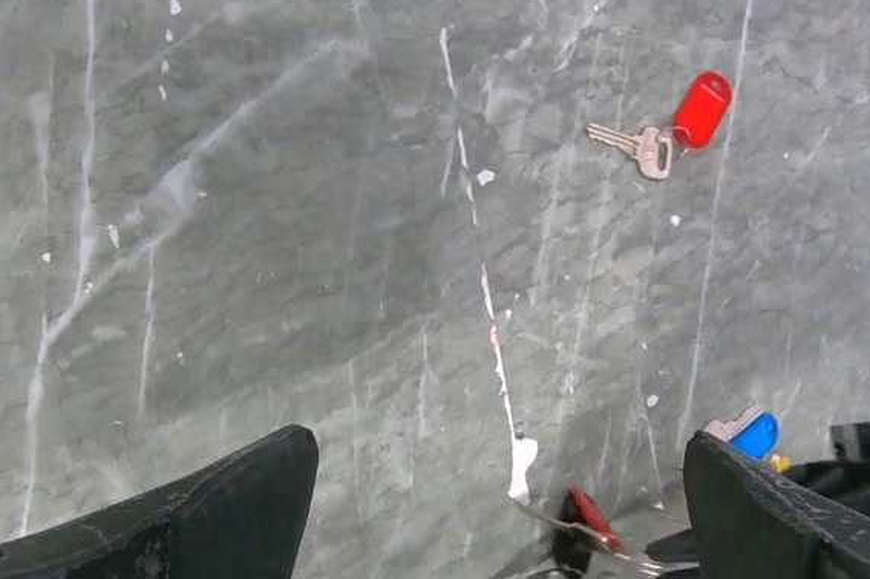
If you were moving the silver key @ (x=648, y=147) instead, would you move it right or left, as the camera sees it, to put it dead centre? left
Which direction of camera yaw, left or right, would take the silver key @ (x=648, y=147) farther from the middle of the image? left
